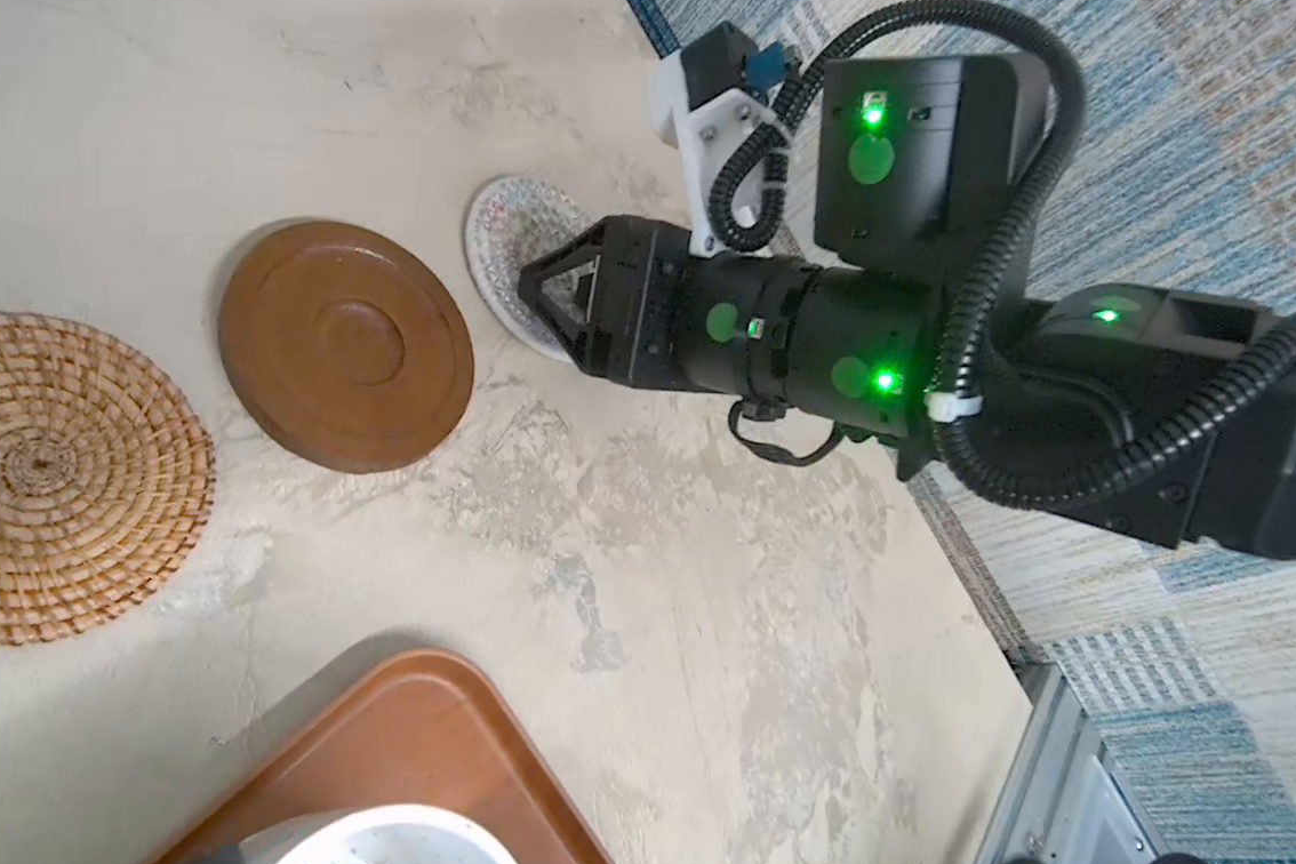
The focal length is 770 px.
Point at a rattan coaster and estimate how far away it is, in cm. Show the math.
Pixel: (8, 482)
Edges: (8, 314), (8, 642)
Span in pixels = 642 - 314 = 328 px
Physical span ≈ 10.5 cm
Distance = focal length × physical span / span in pixels = 770 × 10.5 / 328 = 24.6 cm
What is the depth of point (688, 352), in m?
0.331
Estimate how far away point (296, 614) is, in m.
0.292
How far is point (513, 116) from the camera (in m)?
0.460
